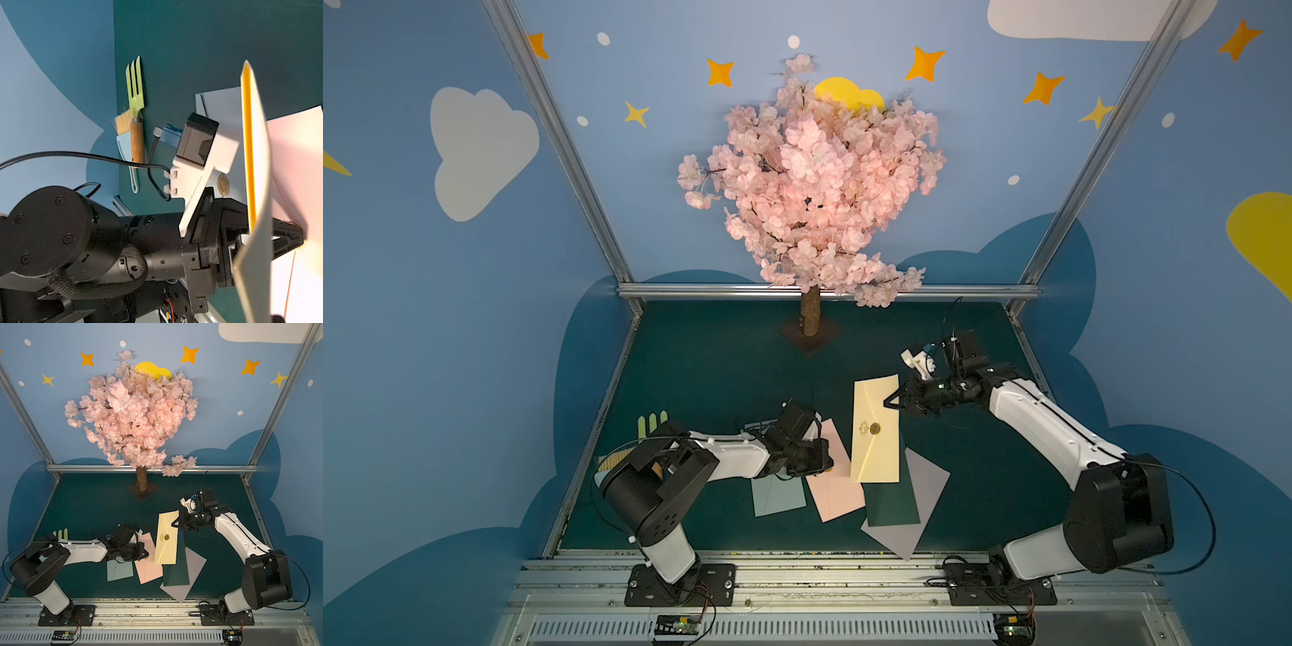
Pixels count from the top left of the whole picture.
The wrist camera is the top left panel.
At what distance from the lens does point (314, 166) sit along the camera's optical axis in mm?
242

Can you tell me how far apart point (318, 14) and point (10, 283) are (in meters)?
0.30

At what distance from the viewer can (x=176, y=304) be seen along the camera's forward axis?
21.05 inches

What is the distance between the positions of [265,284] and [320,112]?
201 mm

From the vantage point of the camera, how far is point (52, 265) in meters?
0.24

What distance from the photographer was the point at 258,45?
0.29m

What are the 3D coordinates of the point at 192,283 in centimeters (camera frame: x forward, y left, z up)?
(24.3, -2.6, -9.0)

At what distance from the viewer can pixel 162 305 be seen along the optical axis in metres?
0.56

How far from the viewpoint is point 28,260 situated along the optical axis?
0.25m

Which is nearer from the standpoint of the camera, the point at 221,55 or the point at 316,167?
the point at 316,167

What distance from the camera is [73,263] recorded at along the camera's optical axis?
24.0 cm

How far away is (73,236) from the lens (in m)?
0.23

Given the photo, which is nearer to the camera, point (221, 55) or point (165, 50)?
point (221, 55)

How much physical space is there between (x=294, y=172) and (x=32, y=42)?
61.2 cm

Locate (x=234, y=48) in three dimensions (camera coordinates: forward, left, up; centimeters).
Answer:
(33.1, -8.3, 11.9)

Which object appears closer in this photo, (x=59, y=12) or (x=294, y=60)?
(x=294, y=60)

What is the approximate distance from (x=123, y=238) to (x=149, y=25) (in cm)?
38.0
